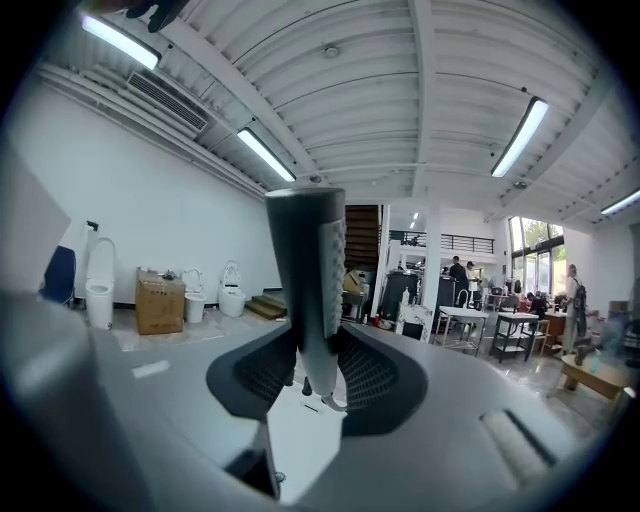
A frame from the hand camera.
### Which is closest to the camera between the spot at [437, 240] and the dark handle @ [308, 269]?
Going with the dark handle @ [308, 269].

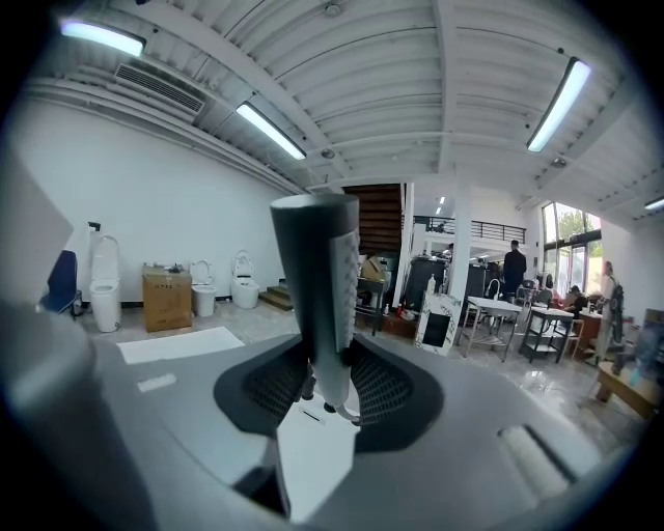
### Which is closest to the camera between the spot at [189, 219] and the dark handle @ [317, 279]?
Going with the dark handle @ [317, 279].

